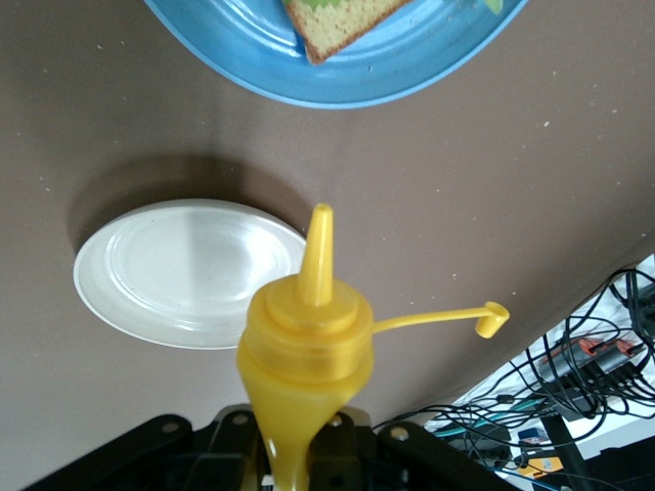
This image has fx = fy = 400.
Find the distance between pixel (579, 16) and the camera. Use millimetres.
I'd estimate 225 millimetres.
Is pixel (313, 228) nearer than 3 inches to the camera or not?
no
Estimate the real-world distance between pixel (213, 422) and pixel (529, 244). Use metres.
approx 0.356 metres
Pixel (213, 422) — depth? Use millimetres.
Approximately 116 millimetres.
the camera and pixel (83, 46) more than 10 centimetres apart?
yes
